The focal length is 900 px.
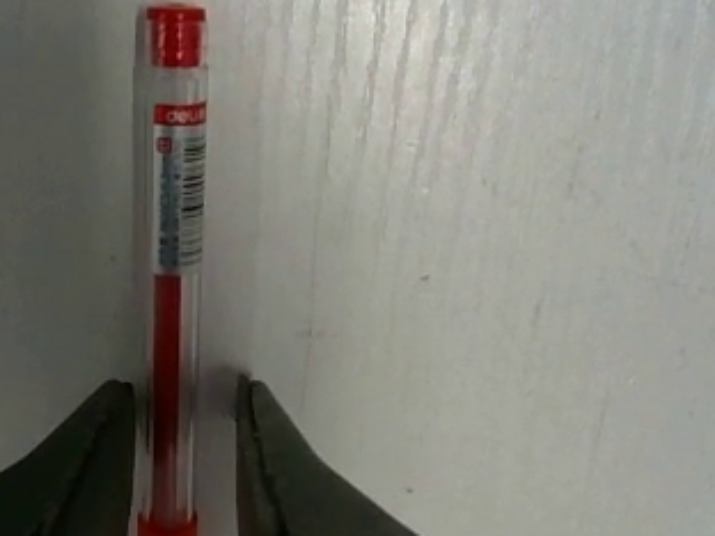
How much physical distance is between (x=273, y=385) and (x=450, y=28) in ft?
0.206

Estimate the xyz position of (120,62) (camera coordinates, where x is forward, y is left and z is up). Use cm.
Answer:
(12.6, 3.4, 2.9)

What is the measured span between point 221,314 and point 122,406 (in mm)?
22

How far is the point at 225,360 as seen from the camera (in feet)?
0.480

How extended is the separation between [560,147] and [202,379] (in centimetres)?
6.7

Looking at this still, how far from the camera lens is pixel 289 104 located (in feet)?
0.437

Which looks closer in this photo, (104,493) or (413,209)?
(104,493)

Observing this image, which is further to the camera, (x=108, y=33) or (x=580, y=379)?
(x=580, y=379)

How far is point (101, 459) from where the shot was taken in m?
0.117

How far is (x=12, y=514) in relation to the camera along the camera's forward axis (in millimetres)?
85

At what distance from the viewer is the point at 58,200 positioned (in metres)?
0.131

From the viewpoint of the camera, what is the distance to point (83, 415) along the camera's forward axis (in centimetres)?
12.2

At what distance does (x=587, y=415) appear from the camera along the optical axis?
16.4 cm

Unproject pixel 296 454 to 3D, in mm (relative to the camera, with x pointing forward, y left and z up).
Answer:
(110, 8, -23)

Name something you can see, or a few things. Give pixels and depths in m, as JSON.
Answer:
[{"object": "red pen", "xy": [170, 310], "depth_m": 0.138}]

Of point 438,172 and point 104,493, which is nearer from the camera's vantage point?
point 104,493

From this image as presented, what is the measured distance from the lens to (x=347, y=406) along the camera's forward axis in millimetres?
154
